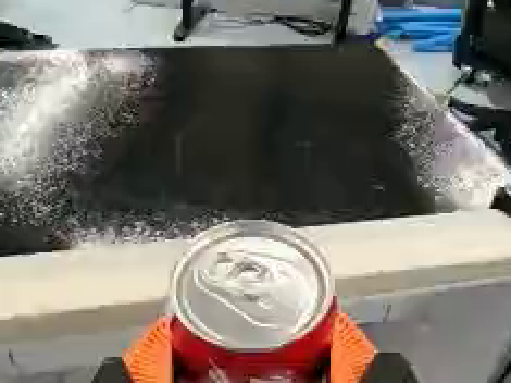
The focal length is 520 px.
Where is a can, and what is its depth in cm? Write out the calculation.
Location: (253, 297)
Endpoints: (175, 349), (327, 349)
Size in pixels = 327 - 175 = 152 px
True size ≈ 4.8 cm
Distance from the camera = focal length × true size / size in pixels = 520 × 4.8 / 152 = 16.4 cm
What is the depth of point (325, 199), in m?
0.376
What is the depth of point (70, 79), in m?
0.500
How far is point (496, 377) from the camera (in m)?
0.443
